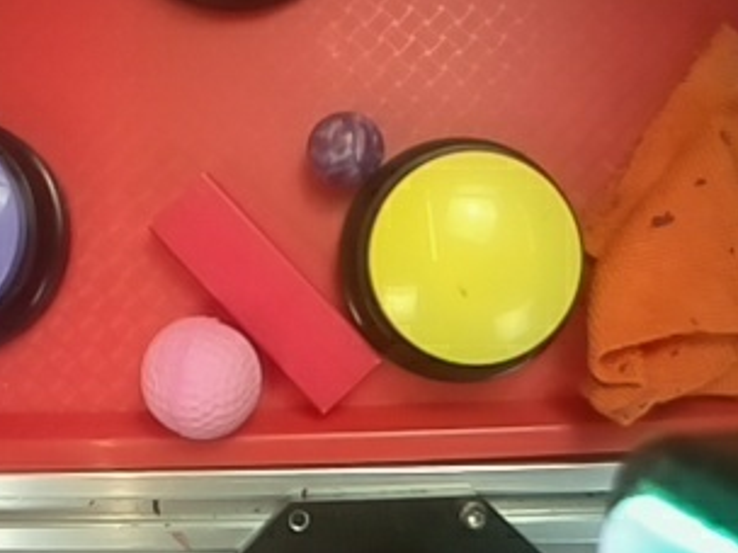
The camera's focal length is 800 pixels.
Of the yellow button and the ball, the more compact one in real life is the ball.
Toward the red block at (263, 289), the ball must move in the image in this vertical direction: down.
Since the yellow button won't move, the red block at (263, 289) must go to the right in the image to meet it.
For the yellow button at (472, 253) to end up where the ball at (343, 146) is, the camera-frame move is 4 cm left, 4 cm up and 2 cm forward.
